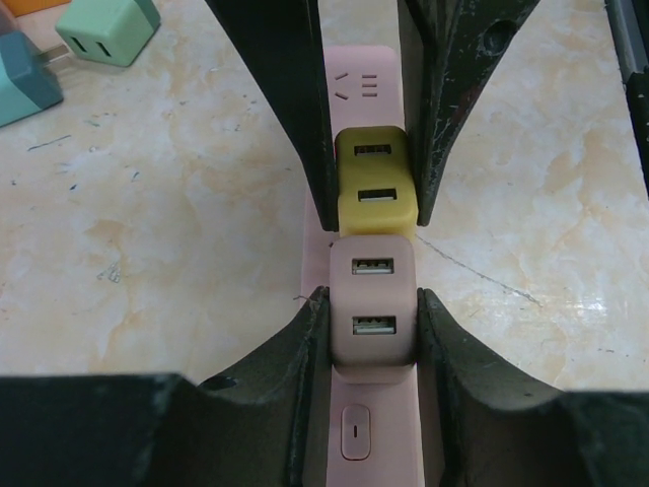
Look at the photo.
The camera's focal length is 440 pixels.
1. Would you say the teal plug seen at (3, 86) is left or right of the gripper?
For the teal plug seen at (3, 86), it's left.
2. how far is the teal plug seen at (3, 86) in front of gripper along the direction its pointing
(in centimetres)
I'd say 13.8 cm.
